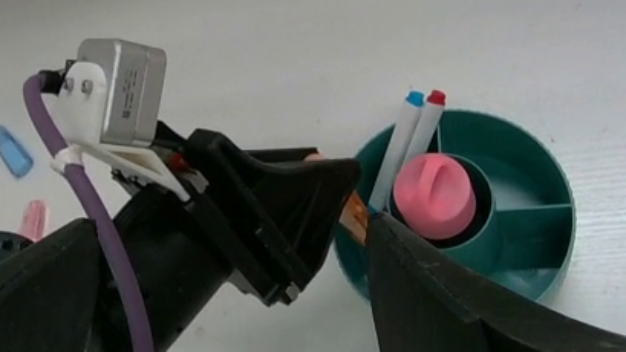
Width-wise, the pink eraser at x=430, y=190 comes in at 4.0 cm.
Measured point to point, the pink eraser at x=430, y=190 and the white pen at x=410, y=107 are 9.4 cm apart.
